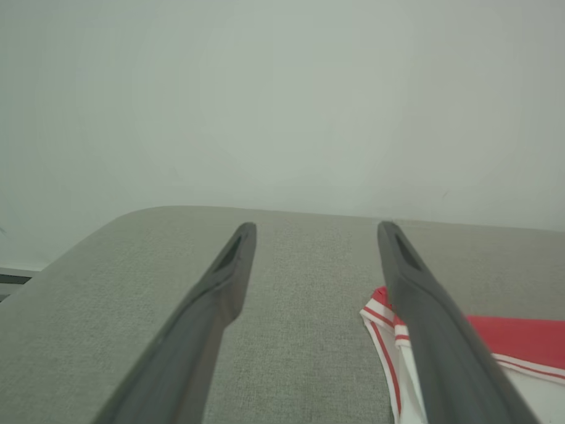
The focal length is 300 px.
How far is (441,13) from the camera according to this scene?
0.50 meters

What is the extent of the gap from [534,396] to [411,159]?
49.8 centimetres

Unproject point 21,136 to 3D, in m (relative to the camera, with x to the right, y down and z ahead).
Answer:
(-0.539, -0.156, 0.653)

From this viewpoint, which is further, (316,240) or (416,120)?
(416,120)

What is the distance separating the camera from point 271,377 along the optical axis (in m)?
0.22

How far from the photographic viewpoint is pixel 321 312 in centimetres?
27.7

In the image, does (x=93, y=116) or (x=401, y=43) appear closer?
(x=401, y=43)

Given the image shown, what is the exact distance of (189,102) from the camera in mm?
607

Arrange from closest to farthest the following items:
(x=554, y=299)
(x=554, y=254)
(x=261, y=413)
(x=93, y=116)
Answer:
1. (x=261, y=413)
2. (x=554, y=299)
3. (x=554, y=254)
4. (x=93, y=116)

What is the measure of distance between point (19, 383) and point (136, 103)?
52.1 cm

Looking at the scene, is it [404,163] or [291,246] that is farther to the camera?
[404,163]

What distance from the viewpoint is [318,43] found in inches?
21.53

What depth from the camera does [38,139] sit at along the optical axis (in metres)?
0.65

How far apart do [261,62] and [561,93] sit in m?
0.59

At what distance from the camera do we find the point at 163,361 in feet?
0.21

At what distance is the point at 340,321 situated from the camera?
0.876 ft

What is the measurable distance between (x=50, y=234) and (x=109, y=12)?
1.684ft

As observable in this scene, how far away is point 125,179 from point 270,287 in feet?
1.68

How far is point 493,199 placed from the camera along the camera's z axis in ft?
2.02

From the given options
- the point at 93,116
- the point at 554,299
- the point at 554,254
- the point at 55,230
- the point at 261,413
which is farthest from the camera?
the point at 55,230

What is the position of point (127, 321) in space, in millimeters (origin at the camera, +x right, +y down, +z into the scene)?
(-141, 101, 280)

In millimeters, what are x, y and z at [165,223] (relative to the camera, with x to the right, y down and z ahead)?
(-177, 17, 474)

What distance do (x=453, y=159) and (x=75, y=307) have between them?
0.67 meters
